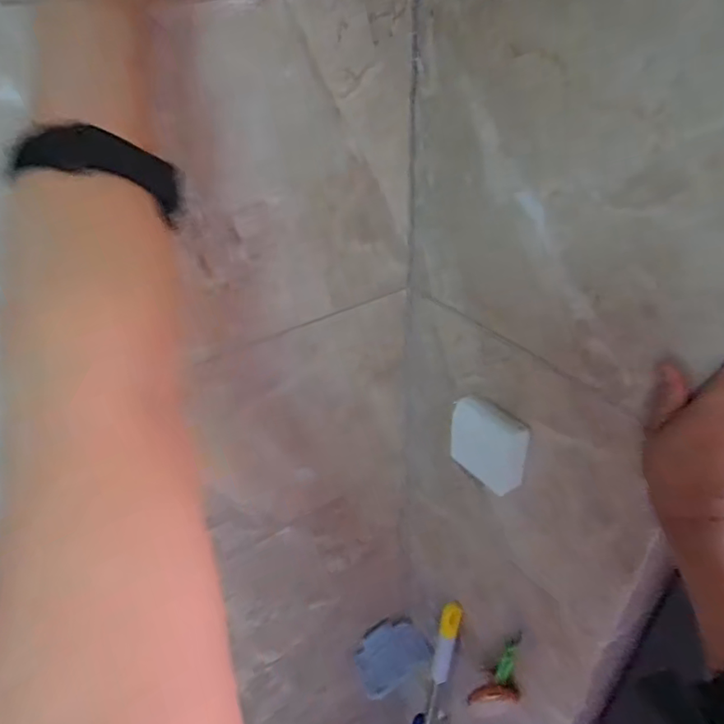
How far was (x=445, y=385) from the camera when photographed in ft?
2.129

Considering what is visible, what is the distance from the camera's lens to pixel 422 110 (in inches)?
20.27

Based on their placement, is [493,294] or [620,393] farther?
[493,294]

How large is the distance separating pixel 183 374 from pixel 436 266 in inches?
11.35

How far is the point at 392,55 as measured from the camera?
19.39 inches

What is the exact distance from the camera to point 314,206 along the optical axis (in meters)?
0.515

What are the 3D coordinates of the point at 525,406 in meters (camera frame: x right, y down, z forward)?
(0.168, 0.046, 0.544)

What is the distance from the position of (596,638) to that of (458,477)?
230 millimetres

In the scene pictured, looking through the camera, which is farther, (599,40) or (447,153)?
(447,153)

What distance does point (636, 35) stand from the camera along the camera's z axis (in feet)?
1.113

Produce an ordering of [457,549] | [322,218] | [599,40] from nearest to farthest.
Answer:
1. [599,40]
2. [322,218]
3. [457,549]

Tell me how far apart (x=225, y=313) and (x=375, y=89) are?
0.255 metres

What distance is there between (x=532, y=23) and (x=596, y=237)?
166mm

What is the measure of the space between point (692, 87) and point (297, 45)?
0.294 meters

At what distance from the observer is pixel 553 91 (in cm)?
40.3

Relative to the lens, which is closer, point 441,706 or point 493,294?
point 493,294

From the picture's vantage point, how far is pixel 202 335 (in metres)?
0.512

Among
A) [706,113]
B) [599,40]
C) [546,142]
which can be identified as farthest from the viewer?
[546,142]

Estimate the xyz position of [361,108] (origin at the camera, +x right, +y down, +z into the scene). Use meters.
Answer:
(0.000, -0.236, 0.492)

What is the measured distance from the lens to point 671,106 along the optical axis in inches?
13.27

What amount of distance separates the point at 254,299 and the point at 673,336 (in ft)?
1.199

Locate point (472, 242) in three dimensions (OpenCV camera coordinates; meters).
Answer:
(0.110, -0.119, 0.524)

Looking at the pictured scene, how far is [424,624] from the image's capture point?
1023mm
